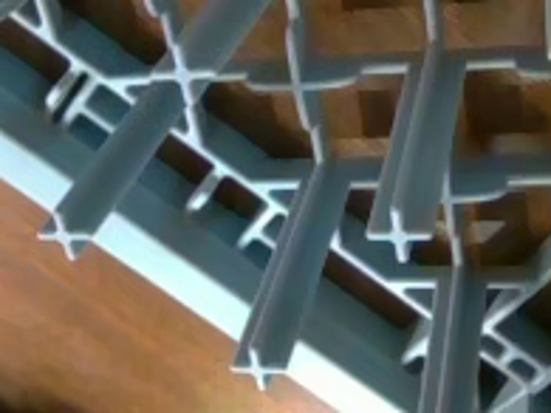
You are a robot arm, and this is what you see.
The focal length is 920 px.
Let me know the depth of the surface at (x=447, y=363). In cm, please. Tell me briefly. About 25.7 centimetres from the camera.
Let me know the depth of the surface at (x=320, y=140). In cm, please. Tell me briefly. About 26.6 centimetres from the camera.
Let me know the depth of the surface at (x=467, y=335). In cm, please. Tell me briefly. About 26.9 centimetres from the camera.
Let me know the depth of the surface at (x=134, y=403). In cm, please. Tell me briefly. About 38.3 centimetres from the camera.
Let me know the depth of the surface at (x=394, y=236). In cm, please. Tell me briefly. About 18.1 centimetres from the camera.
